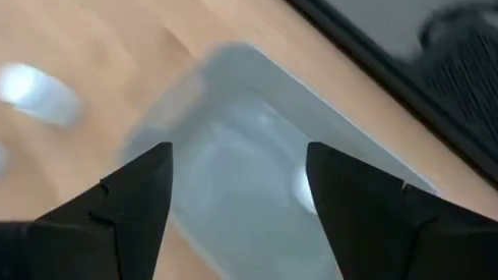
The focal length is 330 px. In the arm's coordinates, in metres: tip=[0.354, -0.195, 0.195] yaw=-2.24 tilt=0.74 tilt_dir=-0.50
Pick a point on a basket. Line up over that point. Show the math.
Basket: at (235, 148)
Where the gripper would land: (251, 198)
Offset right in the picture: about -0.013 m
Offset up in the picture: about 0.044 m
Picture right, in the arm's axes = (cos(yaw), sin(yaw)) = (cos(-2.24), sin(-2.24)) = (-0.620, -0.784)
Picture up, in the arm's axes = (-sin(yaw), cos(yaw)) = (0.784, -0.620)
Move = offset right * picture right + offset up * picture up = -0.013 * (-0.620, -0.784) + 0.044 * (0.784, -0.620) = (0.043, -0.017) m
Target = tip + move = (0.354, -0.195) + (0.043, -0.017) = (0.397, -0.212) m
Length of the move = sqrt(0.043^2 + (-0.017)^2) = 0.046 m
Lined up already (within 0.02 m)? 0.046 >= 0.02, so no
